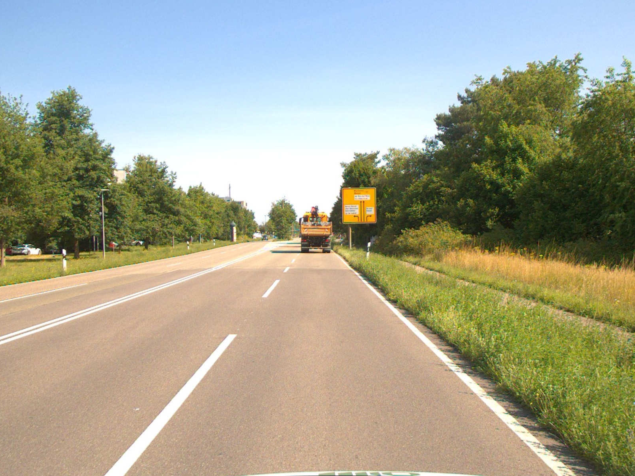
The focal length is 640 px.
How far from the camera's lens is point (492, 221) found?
43.0 m

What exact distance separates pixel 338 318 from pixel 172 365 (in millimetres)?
4842

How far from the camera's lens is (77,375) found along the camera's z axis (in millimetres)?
7078

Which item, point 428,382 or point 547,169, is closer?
point 428,382

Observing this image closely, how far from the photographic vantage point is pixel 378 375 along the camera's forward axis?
7.12 metres

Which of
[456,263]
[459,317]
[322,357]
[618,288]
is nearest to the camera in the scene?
[322,357]

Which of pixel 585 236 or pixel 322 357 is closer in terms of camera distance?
pixel 322 357

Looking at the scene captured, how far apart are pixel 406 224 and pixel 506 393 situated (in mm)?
44783

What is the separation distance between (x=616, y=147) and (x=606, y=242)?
177 inches

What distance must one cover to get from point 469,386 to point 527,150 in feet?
130

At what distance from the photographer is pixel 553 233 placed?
35061 millimetres

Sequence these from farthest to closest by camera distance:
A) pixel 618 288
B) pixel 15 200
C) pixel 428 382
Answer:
pixel 15 200 → pixel 618 288 → pixel 428 382

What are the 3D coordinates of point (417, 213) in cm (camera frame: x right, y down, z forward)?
(773, -182, 4924)

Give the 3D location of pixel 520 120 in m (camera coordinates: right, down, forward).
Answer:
(15.40, -8.45, 48.06)

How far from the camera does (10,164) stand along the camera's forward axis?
1630 inches

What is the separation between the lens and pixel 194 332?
10.2m

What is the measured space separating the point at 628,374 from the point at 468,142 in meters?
50.1

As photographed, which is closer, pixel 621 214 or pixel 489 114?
pixel 621 214

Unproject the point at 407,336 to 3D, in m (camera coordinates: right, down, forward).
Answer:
(1.40, 1.45, 9.89)

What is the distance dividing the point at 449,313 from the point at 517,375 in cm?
421

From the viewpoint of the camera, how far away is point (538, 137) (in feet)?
146

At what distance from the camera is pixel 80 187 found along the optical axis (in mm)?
54236

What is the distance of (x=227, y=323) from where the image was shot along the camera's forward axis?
11.3m
